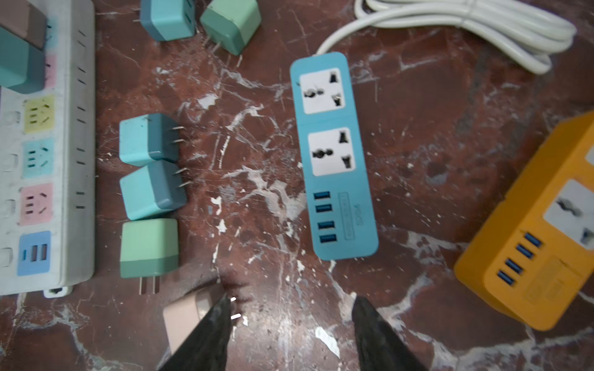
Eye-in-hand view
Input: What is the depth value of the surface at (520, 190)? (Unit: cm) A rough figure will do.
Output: From the viewpoint of this photo, the surface at (520, 190) is 17 cm away.
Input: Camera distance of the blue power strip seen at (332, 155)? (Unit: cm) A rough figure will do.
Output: The image puts the blue power strip seen at (332, 155) at a depth of 17 cm.
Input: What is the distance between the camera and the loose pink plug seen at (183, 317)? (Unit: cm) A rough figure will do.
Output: Seen from the camera, the loose pink plug seen at (183, 317) lies at a depth of 17 cm.
